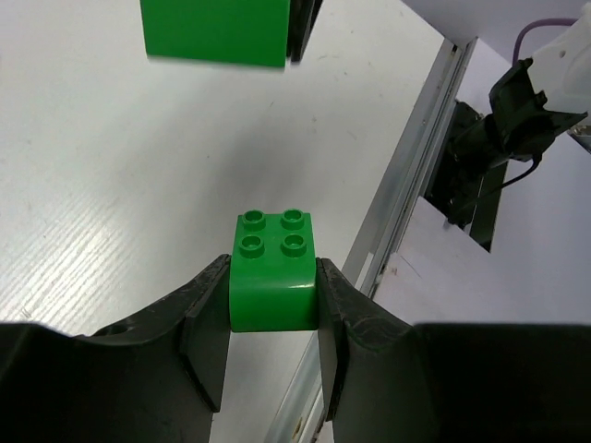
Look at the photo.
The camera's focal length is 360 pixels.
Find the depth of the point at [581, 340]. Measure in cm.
3.3 cm
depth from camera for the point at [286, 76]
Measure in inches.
16.9 in
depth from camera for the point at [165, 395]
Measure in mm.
66 mm
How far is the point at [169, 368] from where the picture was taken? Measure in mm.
68 mm
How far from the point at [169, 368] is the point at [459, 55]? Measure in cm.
71.5 cm
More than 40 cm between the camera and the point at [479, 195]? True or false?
true
